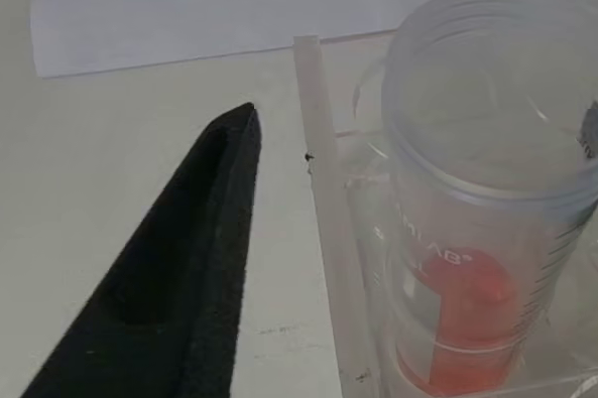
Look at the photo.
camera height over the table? It's 0.184 metres up.
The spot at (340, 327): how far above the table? It's 0.000 metres up.
